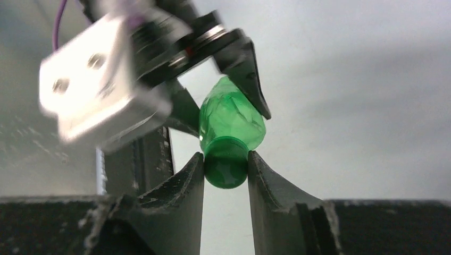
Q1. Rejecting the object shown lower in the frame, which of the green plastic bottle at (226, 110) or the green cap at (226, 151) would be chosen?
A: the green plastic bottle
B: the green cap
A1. A

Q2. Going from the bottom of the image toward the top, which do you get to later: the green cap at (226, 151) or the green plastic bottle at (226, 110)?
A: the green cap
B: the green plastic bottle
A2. B

